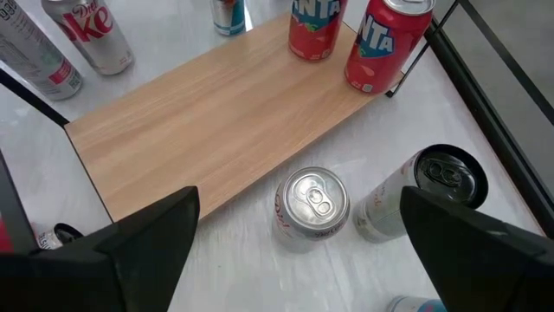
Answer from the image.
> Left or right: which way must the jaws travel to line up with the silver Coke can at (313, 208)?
right
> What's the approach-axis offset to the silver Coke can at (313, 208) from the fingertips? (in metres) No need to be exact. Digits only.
0.10
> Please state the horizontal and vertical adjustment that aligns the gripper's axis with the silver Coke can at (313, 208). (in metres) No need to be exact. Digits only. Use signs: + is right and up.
(0.02, -0.06)
